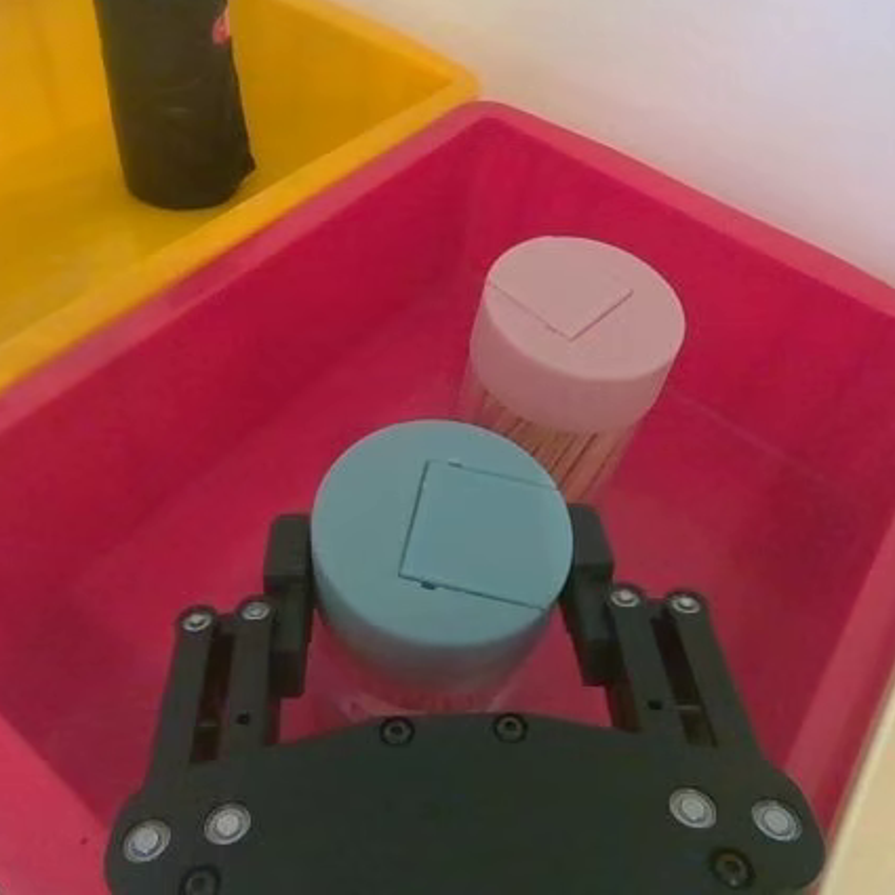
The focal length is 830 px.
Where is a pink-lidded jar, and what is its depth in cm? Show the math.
Pixel: (575, 346)
Endpoints: (481, 303), (649, 407)
Apparent size = √((649 - 481)² + (407 - 303)²) = 198 px
Physical size ≈ 4.7 cm
Depth = focal length × physical size / apparent size = 830 × 4.7 / 198 = 19.7 cm
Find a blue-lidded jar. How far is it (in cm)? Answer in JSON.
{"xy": [441, 567], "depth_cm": 14.9}
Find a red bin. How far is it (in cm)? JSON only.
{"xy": [820, 514], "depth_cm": 26.1}
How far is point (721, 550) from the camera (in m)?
0.25
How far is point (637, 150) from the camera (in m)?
0.32
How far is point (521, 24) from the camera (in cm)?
31.8
